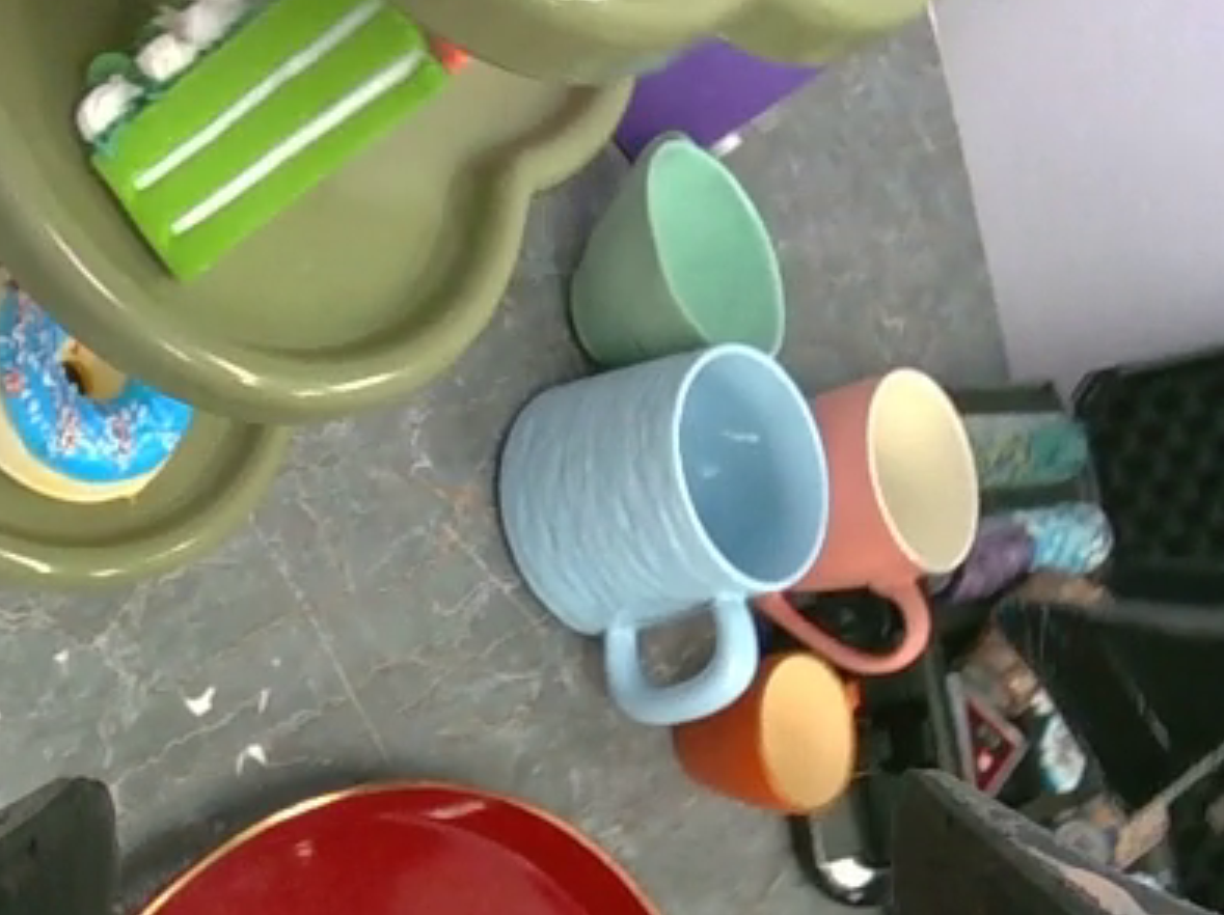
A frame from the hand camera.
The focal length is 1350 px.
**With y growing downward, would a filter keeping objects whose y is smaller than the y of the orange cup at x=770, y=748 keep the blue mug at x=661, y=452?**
yes

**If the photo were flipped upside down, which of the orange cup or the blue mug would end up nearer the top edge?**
the orange cup

